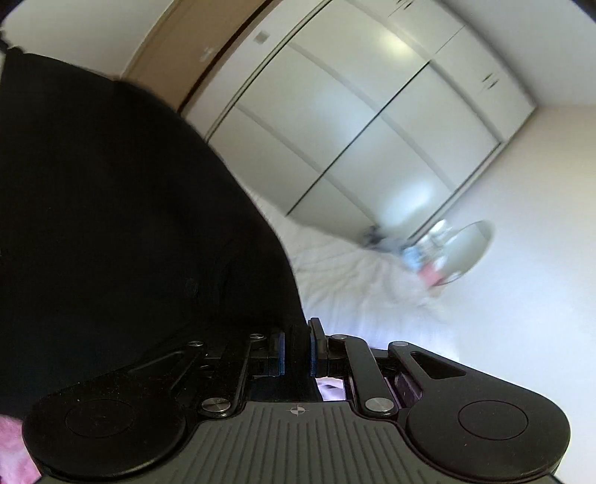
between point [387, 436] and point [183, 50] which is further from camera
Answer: Point [183, 50]
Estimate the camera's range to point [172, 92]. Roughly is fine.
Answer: 1.7 m
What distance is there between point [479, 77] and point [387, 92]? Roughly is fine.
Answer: 0.8 m
